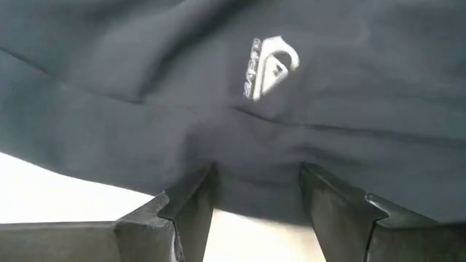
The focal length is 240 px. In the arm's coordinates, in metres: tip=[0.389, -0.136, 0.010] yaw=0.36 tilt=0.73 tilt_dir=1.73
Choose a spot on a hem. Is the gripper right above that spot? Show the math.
Hem: at (256, 178)
Spot straight below the gripper: (254, 176)
Gap right in the picture ≈ 0.002 m
Gap up in the picture ≈ -0.001 m
Picture right, in the arm's axes = (cos(yaw), sin(yaw)) = (cos(0.36), sin(0.36)) = (0.936, 0.352)
Picture up, in the arm's axes = (-sin(yaw), cos(yaw)) = (-0.352, 0.936)
Move = gap right × picture right + gap up × picture up = 0.002 × (0.936, 0.352) + (-0.001) × (-0.352, 0.936) = (0.002, 0.000) m
Target = tip + move = (0.389, -0.136) + (0.002, 0.000) = (0.391, -0.136) m
Distance to move = √(0.002² + 0.000²) = 0.002 m
Lined up (within 0.02 m)? 0.002 < 0.02, so yes
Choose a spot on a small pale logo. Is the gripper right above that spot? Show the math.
Small pale logo: at (271, 67)
Spot straight below the gripper: (254, 176)
Gap right in the picture ≈ 0.008 m
Gap up in the picture ≈ 0.057 m
Picture right, in the arm's axes = (cos(yaw), sin(yaw)) = (cos(0.36), sin(0.36)) = (0.936, 0.352)
Picture up, in the arm's axes = (-sin(yaw), cos(yaw)) = (-0.352, 0.936)
Move = gap right × picture right + gap up × picture up = 0.008 × (0.936, 0.352) + 0.057 × (-0.352, 0.936) = (-0.013, 0.056) m
Target = tip + move = (0.389, -0.136) + (-0.013, 0.056) = (0.376, -0.080) m
Distance to move = √((-0.013)² + 0.056²) = 0.057 m
Lined up (within 0.02 m)? 0.057 ≥ 0.02, so no
